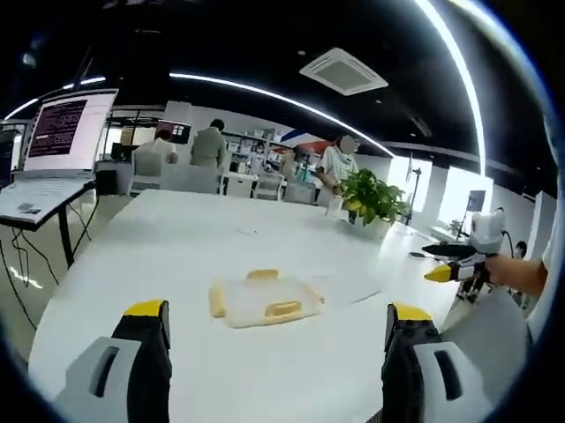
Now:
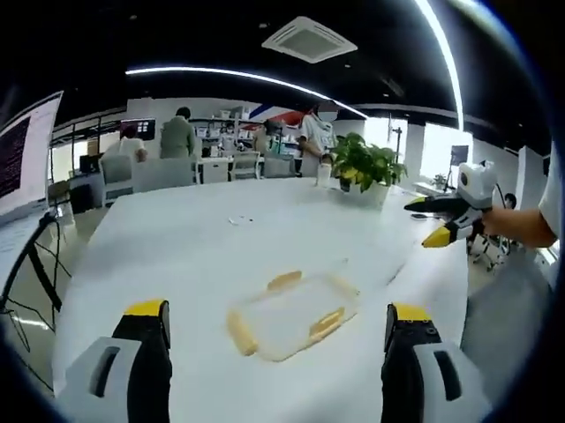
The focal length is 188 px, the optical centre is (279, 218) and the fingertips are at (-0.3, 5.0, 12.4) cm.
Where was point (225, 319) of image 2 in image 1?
[207, 291]
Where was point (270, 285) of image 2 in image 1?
[250, 274]
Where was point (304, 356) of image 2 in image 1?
[257, 330]
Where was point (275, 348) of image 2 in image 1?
[238, 318]
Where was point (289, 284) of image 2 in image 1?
[265, 278]
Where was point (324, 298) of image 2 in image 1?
[292, 294]
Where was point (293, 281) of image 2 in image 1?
[270, 277]
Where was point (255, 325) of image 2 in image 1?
[229, 299]
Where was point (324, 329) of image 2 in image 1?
[281, 314]
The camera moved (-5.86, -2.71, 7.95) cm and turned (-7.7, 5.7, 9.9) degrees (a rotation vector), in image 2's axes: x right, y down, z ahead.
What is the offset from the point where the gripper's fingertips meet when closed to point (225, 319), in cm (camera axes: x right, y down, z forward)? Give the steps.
Same point in image 1: (207, 291)
Lens distortion: too large to triangulate
Depth by eye ≈ 22.2 cm
Right of the camera ≈ -7.4 cm
Down from the camera ≈ 13.9 cm
Offset = (right, down, depth) - fingertips = (-7.4, 13.9, 22.2) - (-0.3, 5.0, 12.4) = (-7.1, 8.9, 9.8) cm
Between the fingers? no
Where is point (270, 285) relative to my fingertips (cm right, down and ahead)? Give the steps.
Same point in image 1: (250, 274)
Lens distortion: small
With the camera's turn undone = (250, 274) rotated by (7.7, -5.7, -9.9) degrees = (240, 254)
Shift in y = 254 - 285 = -31 px
Pixels from centre = 254 - 218 = 36 px
Depth = (focal length * move down - pixels from centre * move ahead) / shift = (188 * (-2.71) - 36 * 7.95) / (-31) = (-509.48 - 286.2) / (-31) = -795.68 / (-31) = 25.7 cm
Right of the camera ≈ -1.3 cm
Down from the camera ≈ 9.6 cm
Offset = (right, down, depth) - fingertips = (-1.3, 9.6, 25.7) - (-0.3, 5.0, 12.4) = (-1.0, 4.6, 13.3) cm
Between the fingers? no
